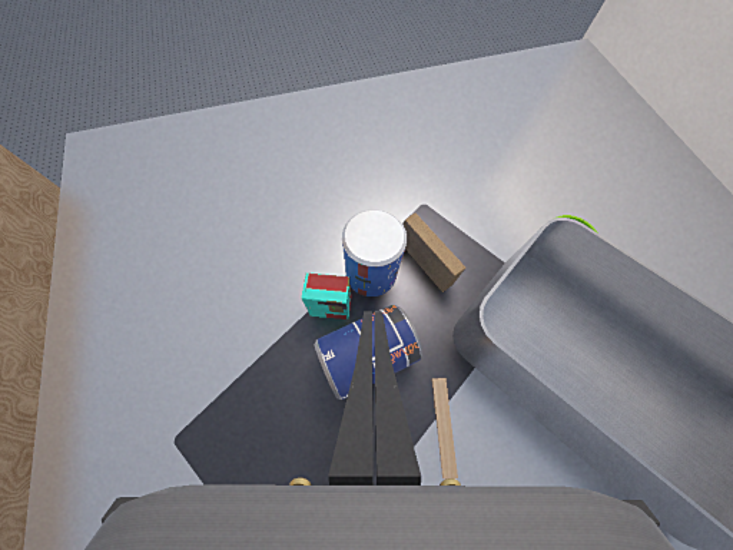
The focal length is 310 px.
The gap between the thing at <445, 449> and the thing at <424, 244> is 11.7 cm.
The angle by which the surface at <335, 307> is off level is 88 deg.
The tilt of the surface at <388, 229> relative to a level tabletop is 0 deg.
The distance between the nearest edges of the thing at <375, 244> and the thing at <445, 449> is 12.7 cm.
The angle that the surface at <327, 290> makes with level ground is 0 deg.
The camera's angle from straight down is 23 deg.
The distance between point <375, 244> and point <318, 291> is 8.6 cm.
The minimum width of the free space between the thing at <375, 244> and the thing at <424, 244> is 2.9 cm.
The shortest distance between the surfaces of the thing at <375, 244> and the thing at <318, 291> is 0.9 cm.
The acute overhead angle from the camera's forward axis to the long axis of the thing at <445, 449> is 4 deg.
